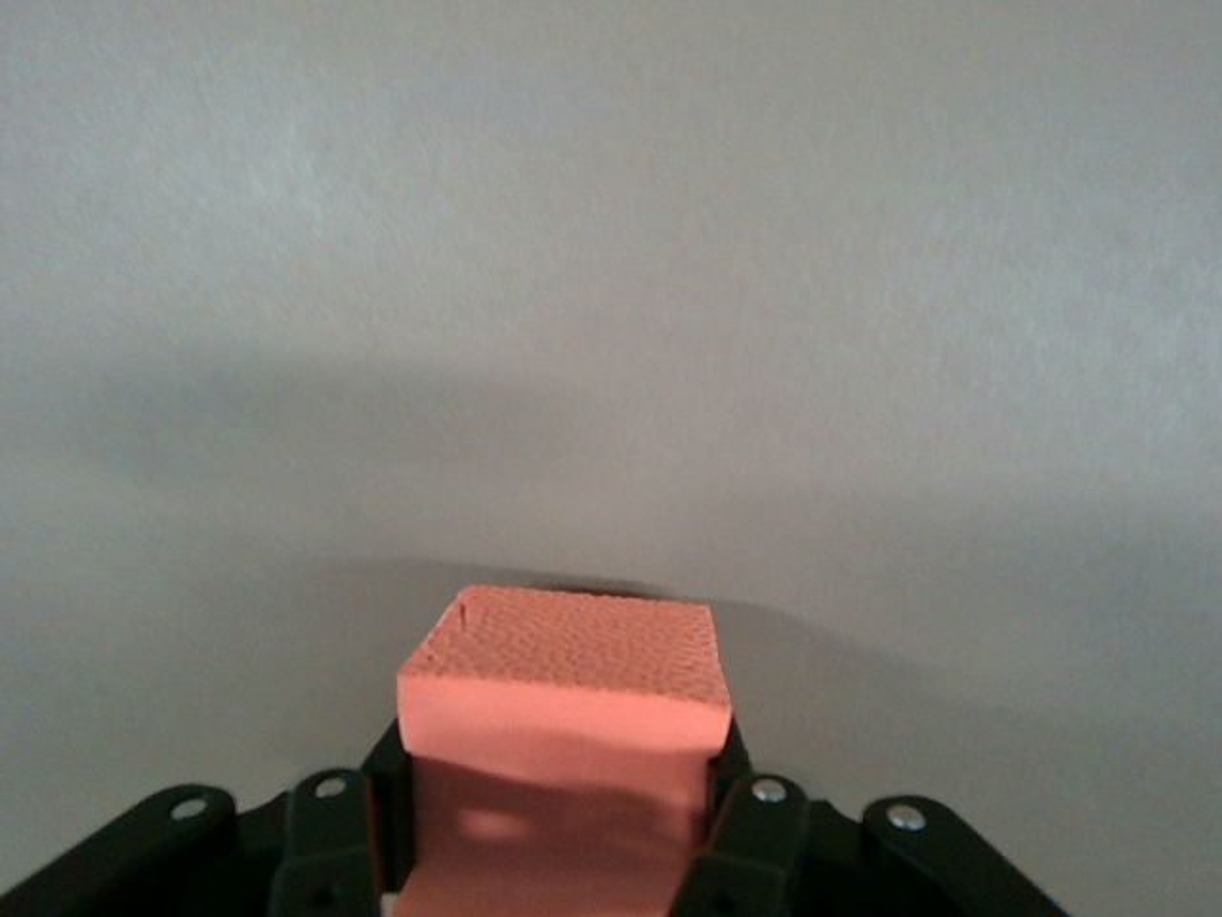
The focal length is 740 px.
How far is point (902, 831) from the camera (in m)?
0.104
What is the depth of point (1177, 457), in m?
0.189
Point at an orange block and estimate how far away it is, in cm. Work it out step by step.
Location: (566, 715)
Endpoints: (412, 751), (715, 755)
Span in pixels = sqrt((715 - 412)^2 + (755 - 751)^2) = 303 px
Physical span ≈ 5.2 cm
Depth = focal length * physical span / span in pixels = 740 * 5.2 / 303 = 12.7 cm
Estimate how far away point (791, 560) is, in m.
0.201
